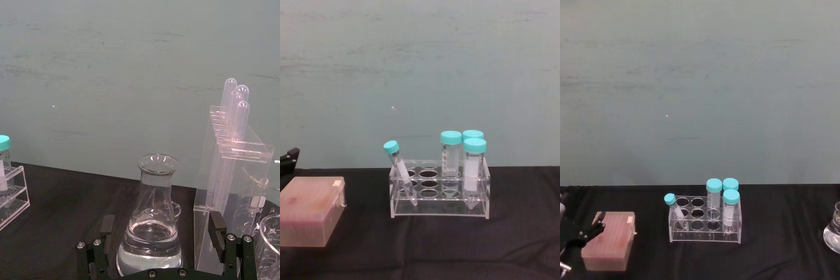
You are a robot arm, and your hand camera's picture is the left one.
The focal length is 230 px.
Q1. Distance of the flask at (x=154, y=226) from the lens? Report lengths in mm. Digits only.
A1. 245

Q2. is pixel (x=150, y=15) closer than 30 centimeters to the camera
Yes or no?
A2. No

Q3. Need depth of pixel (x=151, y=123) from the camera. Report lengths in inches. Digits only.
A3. 28.2

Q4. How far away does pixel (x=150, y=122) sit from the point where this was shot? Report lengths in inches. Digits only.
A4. 28.2

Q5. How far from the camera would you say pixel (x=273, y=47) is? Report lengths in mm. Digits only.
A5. 574

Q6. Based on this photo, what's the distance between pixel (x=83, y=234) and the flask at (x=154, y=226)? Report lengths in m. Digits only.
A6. 0.149

